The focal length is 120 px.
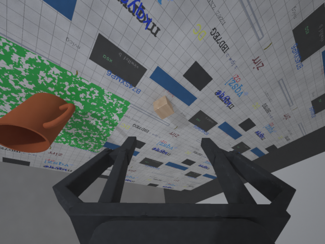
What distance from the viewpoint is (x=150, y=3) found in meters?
0.155

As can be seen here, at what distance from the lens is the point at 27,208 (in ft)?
1.433

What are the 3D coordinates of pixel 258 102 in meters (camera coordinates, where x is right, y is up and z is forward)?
(0.246, 0.050, 0.296)

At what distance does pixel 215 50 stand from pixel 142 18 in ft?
0.424

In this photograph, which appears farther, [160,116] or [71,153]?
[71,153]

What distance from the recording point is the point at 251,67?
23.1 cm

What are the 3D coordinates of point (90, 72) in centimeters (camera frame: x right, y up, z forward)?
(-12.5, 8.6, 20.1)

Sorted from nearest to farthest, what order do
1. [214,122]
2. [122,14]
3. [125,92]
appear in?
1. [122,14]
2. [125,92]
3. [214,122]

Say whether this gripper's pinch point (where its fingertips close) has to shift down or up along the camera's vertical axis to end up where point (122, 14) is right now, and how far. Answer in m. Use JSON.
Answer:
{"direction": "up", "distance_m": 0.170}

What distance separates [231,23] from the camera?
18.0cm

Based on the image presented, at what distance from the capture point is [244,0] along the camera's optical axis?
0.164 metres

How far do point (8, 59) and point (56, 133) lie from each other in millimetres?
127

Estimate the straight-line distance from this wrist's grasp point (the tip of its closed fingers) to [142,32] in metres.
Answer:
0.165

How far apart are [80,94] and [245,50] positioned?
31.7cm

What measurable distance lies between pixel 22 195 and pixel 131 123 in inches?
22.25

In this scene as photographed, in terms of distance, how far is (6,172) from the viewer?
0.460 meters

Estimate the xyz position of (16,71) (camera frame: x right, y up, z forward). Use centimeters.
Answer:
(-23.4, 8.1, 18.7)

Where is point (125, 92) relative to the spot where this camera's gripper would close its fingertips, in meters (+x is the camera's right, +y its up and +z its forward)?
(-0.083, 0.082, 0.095)

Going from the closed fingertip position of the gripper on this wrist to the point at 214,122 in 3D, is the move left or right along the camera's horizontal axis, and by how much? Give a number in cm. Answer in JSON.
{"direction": "right", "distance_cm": 13.7}

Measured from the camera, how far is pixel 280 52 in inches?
8.61

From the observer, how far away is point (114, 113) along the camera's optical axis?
26.4cm

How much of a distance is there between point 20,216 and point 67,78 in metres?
0.581

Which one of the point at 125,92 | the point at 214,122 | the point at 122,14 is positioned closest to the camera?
the point at 122,14

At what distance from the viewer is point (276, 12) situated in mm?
177

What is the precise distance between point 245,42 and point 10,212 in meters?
0.846
